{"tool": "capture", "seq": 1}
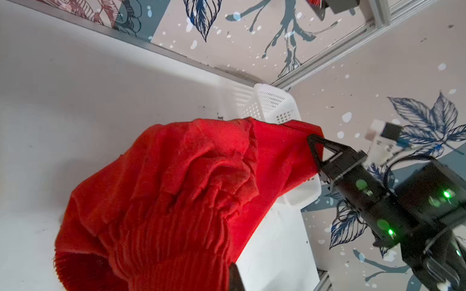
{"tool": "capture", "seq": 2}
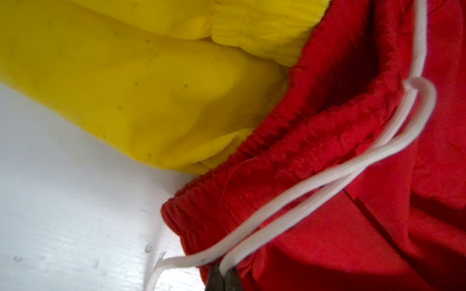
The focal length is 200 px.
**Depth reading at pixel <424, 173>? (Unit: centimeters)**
Approximately 15.0cm.

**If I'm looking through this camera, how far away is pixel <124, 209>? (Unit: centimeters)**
The depth is 11.3cm.

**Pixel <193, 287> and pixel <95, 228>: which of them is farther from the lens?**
Pixel <193, 287>, I'd say.

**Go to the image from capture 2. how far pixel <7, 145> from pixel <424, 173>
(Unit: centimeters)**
Best guess: 24.9cm.

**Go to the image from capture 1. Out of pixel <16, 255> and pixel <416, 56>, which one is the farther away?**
The farther one is pixel <416, 56>.

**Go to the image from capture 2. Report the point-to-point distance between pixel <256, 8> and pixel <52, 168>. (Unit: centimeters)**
Around 12.0cm.

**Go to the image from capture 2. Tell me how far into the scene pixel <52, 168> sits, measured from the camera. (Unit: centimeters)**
That's 10.0cm.

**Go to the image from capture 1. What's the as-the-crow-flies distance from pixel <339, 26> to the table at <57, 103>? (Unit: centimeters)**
Approximately 77.5cm.

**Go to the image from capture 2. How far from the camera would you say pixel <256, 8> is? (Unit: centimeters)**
Looks like 8.4cm.

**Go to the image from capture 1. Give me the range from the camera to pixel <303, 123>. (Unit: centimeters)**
The depth is 44.0cm.

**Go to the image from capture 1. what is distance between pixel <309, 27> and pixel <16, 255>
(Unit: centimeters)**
Straight line: 80.3cm.

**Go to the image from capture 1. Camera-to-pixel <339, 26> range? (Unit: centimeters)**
Around 68.5cm.

